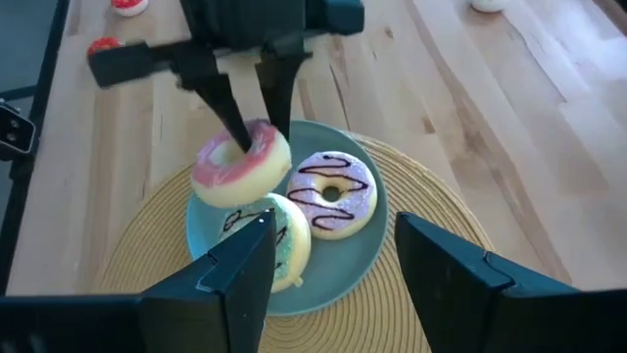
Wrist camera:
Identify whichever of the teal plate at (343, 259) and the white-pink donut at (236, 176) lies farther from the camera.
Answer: The teal plate.
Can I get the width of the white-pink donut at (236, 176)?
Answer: Around 7.4 cm.
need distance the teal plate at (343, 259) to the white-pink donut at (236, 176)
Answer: Around 12.4 cm.
